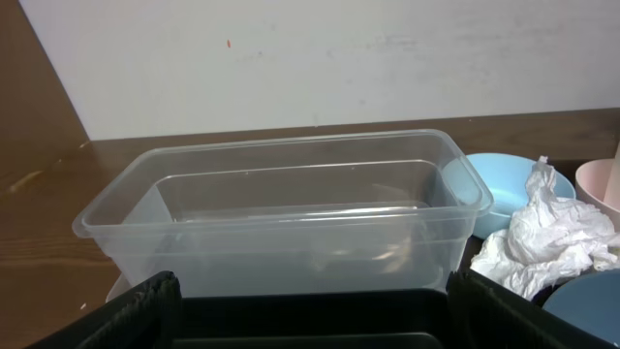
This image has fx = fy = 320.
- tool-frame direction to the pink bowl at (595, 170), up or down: down
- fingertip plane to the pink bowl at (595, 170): 0.232m
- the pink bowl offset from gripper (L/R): right: 0.303m
